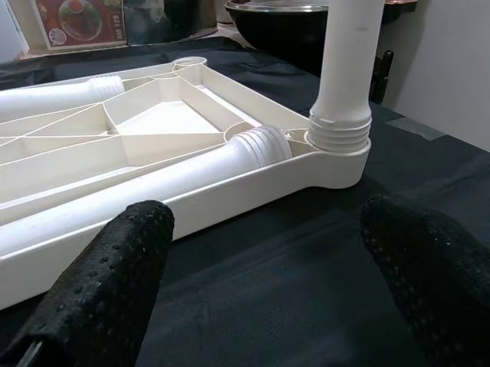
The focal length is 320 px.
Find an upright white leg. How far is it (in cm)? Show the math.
Location: (345, 60)
Endpoints: (321, 72), (371, 78)
Size in the image = √((371 - 321)² + (78 - 72)²) = 50 px
Real size ≈ 3.7 cm
Depth = focal length · real size / size in the image = 320 · 3.7 / 50 = 23.7 cm
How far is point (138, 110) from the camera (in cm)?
38.6
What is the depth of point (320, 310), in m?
0.171
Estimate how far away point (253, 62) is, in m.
0.563
